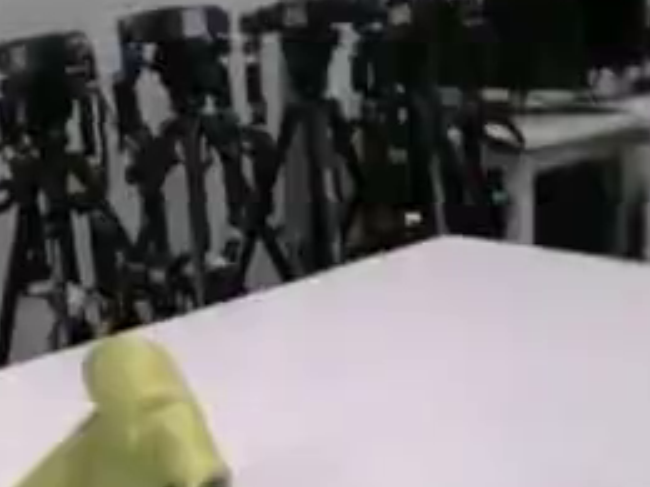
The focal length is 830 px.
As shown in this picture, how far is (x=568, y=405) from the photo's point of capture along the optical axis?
526 mm

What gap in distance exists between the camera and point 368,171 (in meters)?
1.520

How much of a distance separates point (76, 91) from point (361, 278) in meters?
0.533

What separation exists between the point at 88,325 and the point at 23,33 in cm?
70.3

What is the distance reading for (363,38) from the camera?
57.01 inches

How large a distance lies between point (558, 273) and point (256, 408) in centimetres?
36.6

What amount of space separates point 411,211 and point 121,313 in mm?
583

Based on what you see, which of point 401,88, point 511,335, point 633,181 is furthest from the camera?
point 633,181

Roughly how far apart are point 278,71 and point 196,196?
38.7cm

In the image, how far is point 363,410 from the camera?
1.711ft

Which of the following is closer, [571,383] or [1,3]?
[571,383]

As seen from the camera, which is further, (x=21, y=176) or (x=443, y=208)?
(x=443, y=208)

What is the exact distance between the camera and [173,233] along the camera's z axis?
1.364 metres

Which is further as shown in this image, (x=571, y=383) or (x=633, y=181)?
(x=633, y=181)

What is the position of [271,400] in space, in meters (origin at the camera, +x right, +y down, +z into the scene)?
(-0.036, 0.103, 0.540)

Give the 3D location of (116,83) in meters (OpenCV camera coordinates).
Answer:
(-0.318, -0.244, 1.241)

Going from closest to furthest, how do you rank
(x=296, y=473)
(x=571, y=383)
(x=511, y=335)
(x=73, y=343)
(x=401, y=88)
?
(x=296, y=473)
(x=571, y=383)
(x=511, y=335)
(x=73, y=343)
(x=401, y=88)

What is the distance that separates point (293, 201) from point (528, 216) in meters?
0.476

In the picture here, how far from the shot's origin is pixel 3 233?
1.446 m

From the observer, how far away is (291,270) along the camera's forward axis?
5.192 feet

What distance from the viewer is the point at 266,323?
689mm

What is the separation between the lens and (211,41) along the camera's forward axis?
54.23 inches

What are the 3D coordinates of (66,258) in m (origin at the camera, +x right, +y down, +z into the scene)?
(-0.379, 0.020, 1.171)
